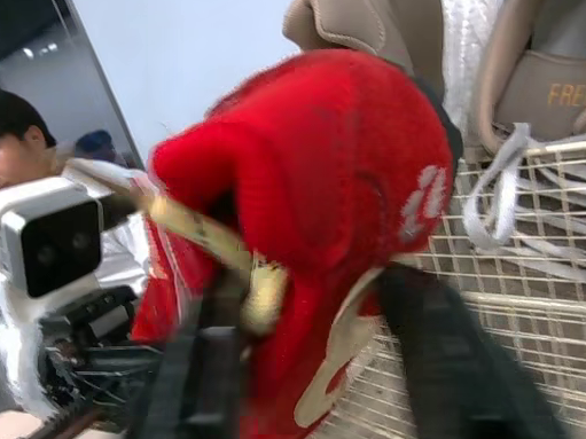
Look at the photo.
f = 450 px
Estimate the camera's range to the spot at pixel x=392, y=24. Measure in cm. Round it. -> Approximately 23cm.
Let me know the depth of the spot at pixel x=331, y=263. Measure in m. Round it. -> It's roughly 0.08m from the lens.
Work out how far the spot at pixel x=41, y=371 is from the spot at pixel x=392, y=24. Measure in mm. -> That's roughly 235mm.
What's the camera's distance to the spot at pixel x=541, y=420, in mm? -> I'd say 61mm.
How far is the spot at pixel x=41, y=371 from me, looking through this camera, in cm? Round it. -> 19cm or so.
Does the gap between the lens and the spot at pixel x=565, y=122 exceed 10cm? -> Yes
